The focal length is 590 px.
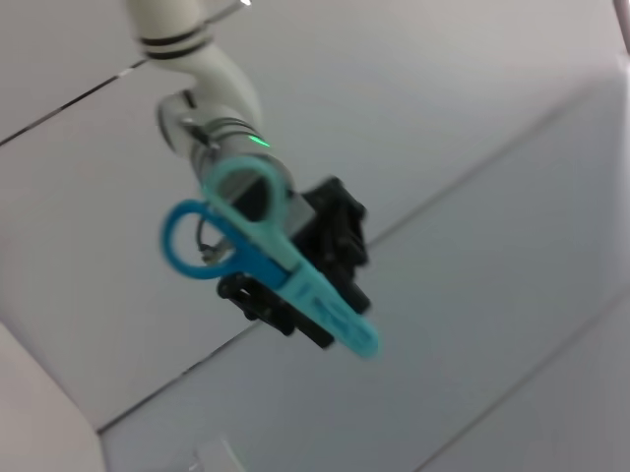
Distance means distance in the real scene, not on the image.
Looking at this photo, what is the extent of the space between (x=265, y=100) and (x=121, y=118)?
0.195 m

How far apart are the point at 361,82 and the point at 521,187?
0.299 metres

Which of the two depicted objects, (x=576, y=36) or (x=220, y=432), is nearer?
(x=220, y=432)

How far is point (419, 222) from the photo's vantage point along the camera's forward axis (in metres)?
0.967

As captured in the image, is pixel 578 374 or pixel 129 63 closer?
pixel 578 374

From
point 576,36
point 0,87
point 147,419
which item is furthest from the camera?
point 576,36

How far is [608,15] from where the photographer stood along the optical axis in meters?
1.027

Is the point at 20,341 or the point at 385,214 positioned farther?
the point at 385,214

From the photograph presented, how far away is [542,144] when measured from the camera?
100.7 cm

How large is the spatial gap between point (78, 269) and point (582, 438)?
641 millimetres

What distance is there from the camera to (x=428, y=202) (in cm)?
97.0

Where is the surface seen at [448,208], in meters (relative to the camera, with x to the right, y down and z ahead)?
(0.205, -0.046, 0.966)

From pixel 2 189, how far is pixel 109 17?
0.253 metres

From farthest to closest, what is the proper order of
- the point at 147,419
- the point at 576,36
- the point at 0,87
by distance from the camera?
1. the point at 576,36
2. the point at 147,419
3. the point at 0,87

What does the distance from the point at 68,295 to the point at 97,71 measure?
0.986 feet

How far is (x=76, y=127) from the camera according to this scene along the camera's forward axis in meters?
0.768

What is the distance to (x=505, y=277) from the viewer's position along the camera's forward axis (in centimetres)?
78.6

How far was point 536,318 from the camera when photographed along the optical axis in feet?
2.329

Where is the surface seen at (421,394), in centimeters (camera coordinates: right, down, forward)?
(11.5, 18.1, 68.6)

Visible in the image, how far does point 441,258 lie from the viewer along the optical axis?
0.874 m

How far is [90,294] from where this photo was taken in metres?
0.825

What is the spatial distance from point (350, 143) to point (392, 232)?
6.41 inches

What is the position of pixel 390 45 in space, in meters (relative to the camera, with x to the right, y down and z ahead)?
(0.102, -0.285, 0.888)
